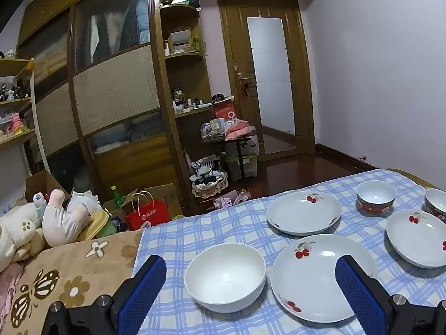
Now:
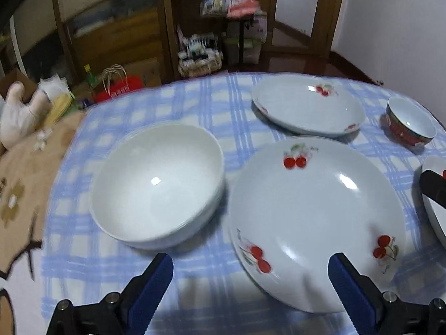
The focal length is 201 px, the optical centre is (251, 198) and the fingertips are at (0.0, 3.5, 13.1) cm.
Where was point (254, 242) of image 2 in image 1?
[289, 299]
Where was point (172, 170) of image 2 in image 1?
[232, 270]
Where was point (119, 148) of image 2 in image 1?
[193, 261]
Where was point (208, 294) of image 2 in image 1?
[267, 332]
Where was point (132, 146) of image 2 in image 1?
[201, 259]
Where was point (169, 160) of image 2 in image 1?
[228, 265]
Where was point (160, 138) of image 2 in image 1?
[220, 253]
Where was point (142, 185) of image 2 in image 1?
[212, 280]
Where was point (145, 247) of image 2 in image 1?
[225, 311]
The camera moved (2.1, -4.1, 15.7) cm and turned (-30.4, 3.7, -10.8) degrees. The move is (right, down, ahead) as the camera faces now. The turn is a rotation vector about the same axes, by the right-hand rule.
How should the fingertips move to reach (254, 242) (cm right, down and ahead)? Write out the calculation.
Same point in image 1: (289, 299)
Lens distortion: too large to triangulate
Estimated depth ≈ 18.3 cm
Right of the camera = (x - centre x) × depth / focal length = (254 - 251) × 18.3 / 201 = 0.3 cm
Down from the camera = (y - centre y) × depth / focal length = (242 - 198) × 18.3 / 201 = 4.0 cm
From the fingertips = (right, down, depth) - fingertips = (0.3, 4.0, 18.3) - (0.0, 3.5, 13.1) = (0.3, 0.5, 5.2) cm
If I closed now, would that point be between the fingertips? no
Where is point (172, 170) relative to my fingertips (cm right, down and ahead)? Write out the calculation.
Same point in image 1: (232, 270)
Lens distortion: small
Without the rotation = (232, 270) rotated by (30.4, -3.7, 10.8) degrees = (217, 155)
Disparity in x = 217 - 172 = 45 px
Pixels from centre = 217 - 251 = -34 px
Depth = (focal length × move right - pixels from centre × move ahead) / disparity = (201 × 2.1 - (-34) × 15.7) / 45 = (422.1 - (-533.8)) / 45 = 955.9 / 45 = 21.2 cm
Right of the camera ≈ -8.8 cm
Down from the camera ≈ -3.2 cm
From the fingertips = (right, down, depth) - fingertips = (-8.8, -3.2, 21.2) - (0.0, 3.5, 13.1) = (-8.8, -6.7, 8.1) cm
If I closed now, would that point be between the fingertips? no
